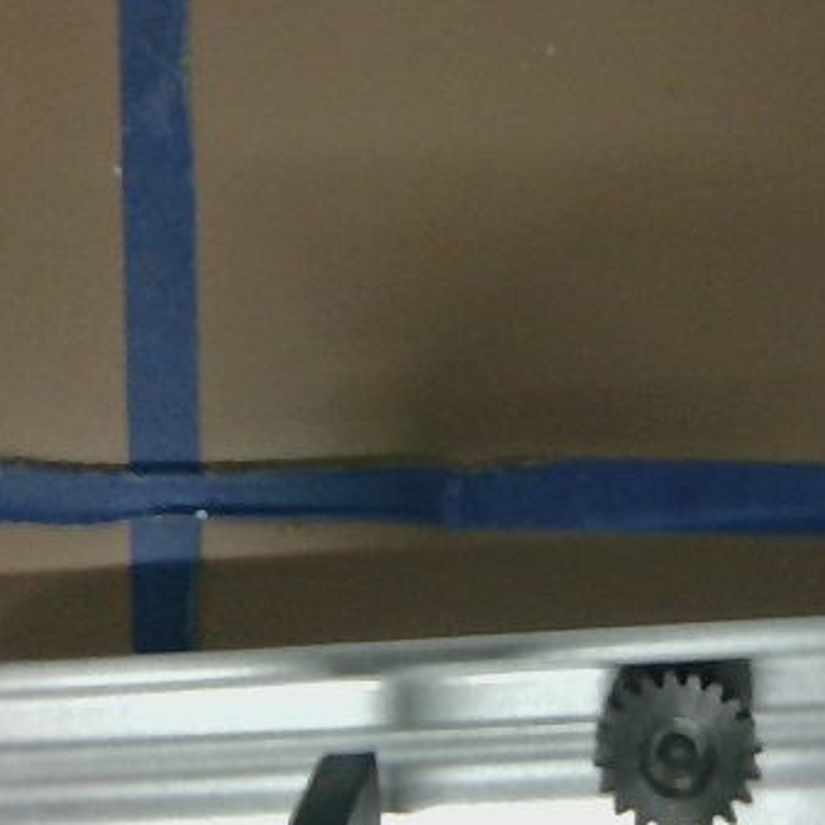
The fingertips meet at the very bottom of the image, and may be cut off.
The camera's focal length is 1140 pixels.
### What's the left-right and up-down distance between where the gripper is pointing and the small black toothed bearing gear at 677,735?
0.1cm right / 1.3cm up.

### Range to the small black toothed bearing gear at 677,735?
About 14.8cm.

